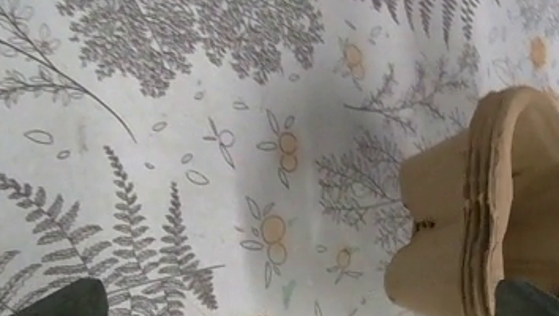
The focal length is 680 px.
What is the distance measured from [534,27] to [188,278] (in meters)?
0.31

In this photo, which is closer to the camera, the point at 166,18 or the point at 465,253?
the point at 465,253

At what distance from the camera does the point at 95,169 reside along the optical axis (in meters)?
0.23

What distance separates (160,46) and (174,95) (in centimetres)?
1.8

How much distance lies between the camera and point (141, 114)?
0.24m

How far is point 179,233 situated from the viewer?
24.5 cm

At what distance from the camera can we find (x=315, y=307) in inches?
11.22

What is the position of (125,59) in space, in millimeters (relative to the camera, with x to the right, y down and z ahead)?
(-52, -34, 238)

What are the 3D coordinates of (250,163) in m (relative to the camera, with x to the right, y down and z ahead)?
(-0.011, 0.002, 0.270)

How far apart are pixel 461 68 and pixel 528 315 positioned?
27.1cm

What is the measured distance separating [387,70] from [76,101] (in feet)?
0.53

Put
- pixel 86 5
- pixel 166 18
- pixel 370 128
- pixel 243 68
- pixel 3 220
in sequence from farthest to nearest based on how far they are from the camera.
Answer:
pixel 370 128, pixel 243 68, pixel 166 18, pixel 86 5, pixel 3 220

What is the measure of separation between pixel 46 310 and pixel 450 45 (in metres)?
0.30

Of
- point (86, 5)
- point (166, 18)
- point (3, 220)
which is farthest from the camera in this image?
point (166, 18)

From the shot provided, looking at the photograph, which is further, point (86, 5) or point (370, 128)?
point (370, 128)

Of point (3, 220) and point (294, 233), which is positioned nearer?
point (3, 220)

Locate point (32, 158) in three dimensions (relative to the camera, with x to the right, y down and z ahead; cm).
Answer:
(-7.6, 0.1, 21.3)

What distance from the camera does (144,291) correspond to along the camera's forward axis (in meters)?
0.23

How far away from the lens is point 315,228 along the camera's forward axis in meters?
0.29

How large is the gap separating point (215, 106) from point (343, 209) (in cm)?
7.9

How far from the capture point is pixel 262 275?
10.57 inches

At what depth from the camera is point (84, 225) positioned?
0.22m

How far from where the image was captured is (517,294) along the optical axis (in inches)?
5.18
